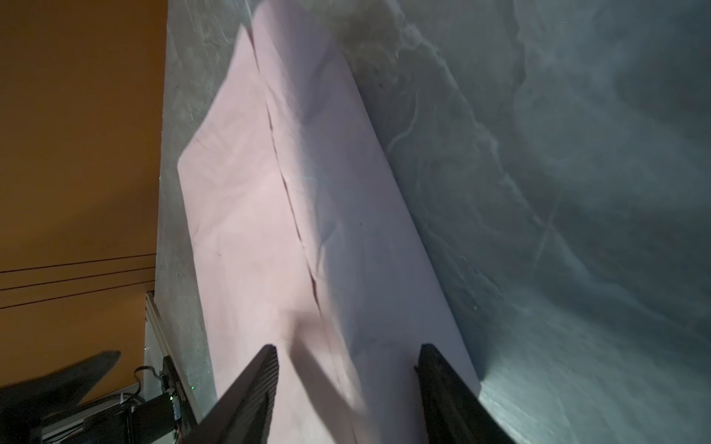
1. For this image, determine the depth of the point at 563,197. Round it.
10 centimeters
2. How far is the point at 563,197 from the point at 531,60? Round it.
6 centimeters
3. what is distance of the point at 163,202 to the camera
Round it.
52 centimeters
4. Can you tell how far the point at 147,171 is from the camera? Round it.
56 centimeters
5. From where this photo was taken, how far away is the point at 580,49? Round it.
10 centimeters
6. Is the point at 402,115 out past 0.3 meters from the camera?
Nope
